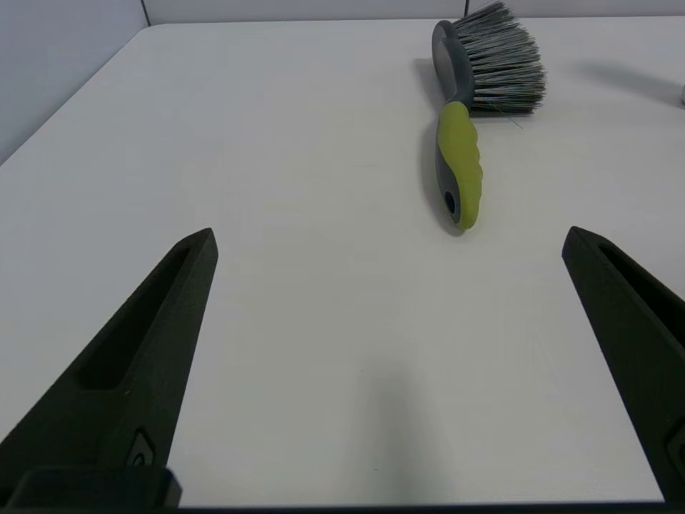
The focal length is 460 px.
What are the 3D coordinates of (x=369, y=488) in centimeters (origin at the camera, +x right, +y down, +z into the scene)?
(1.0, 8.7, 17.1)

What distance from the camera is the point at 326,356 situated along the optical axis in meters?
0.217

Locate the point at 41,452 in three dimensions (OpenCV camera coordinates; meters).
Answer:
(-0.041, 0.027, 0.064)

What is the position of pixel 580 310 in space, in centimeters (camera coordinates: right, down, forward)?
(12.2, 2.8, 22.9)

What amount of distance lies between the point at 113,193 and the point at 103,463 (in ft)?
0.983

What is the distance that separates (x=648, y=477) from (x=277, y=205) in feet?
0.791

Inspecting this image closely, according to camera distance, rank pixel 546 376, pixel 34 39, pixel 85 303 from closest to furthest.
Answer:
pixel 546 376 < pixel 85 303 < pixel 34 39

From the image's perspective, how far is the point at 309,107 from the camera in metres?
0.414

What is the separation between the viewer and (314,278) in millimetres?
254

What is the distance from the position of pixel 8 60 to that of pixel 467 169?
14.64 inches

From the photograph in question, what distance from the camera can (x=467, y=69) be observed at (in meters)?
0.365

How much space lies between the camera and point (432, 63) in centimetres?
48.5

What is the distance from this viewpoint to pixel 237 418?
7.69 inches

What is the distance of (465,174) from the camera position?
27.8cm

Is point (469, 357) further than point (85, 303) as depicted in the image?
No

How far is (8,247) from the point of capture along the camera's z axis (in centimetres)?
28.6

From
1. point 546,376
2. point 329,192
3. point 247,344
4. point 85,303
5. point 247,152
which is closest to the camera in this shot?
point 546,376

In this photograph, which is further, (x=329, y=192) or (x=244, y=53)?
(x=244, y=53)

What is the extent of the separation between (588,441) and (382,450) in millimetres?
83

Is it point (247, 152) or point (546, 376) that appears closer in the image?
point (546, 376)

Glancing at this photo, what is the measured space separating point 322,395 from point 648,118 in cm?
36.5

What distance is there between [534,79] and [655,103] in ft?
0.417

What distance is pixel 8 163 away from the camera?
36.2 cm
